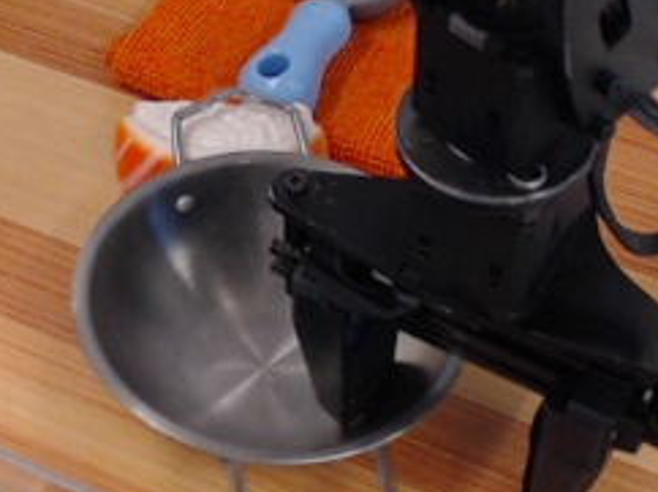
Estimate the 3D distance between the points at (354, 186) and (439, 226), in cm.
4.2
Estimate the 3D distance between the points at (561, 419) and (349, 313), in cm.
5.4
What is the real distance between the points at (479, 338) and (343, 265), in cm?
3.5
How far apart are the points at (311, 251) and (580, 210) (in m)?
0.06
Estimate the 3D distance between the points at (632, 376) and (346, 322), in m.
0.07
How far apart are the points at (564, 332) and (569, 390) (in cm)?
1.8
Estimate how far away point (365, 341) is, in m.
0.40
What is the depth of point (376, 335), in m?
0.41
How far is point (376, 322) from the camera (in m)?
0.40
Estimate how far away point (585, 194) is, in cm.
36.1
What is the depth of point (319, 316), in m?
0.38
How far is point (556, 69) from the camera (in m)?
0.30
